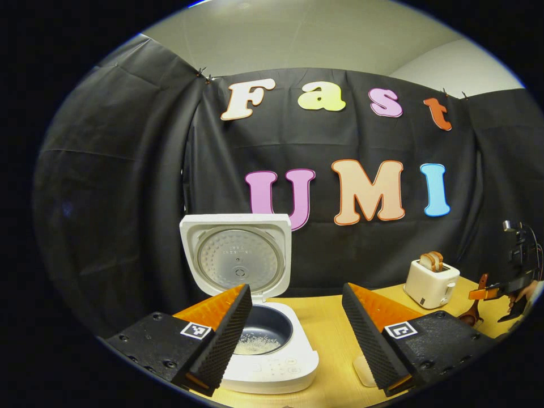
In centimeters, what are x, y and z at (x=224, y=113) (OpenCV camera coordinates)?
(-26.4, -53.4, 81.7)

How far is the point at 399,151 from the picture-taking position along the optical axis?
63.0 centimetres

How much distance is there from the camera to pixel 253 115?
78.1 centimetres

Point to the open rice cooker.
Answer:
(266, 345)

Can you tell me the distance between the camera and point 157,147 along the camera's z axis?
595mm

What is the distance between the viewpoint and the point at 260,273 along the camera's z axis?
38.8 centimetres

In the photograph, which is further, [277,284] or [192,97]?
[192,97]

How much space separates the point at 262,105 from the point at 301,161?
39.6cm

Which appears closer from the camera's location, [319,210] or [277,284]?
[277,284]

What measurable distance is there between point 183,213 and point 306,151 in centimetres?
61.7

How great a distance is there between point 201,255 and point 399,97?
113.3cm

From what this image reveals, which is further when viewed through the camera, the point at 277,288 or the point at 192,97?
the point at 192,97

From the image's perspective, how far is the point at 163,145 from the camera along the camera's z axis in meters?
0.630

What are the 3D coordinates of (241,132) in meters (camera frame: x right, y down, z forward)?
(-0.155, -0.381, 0.787)

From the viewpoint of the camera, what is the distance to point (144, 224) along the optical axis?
0.548 metres

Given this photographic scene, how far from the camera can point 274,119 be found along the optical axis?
2.476ft

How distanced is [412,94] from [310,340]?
133.9 centimetres

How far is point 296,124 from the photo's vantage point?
72.6cm
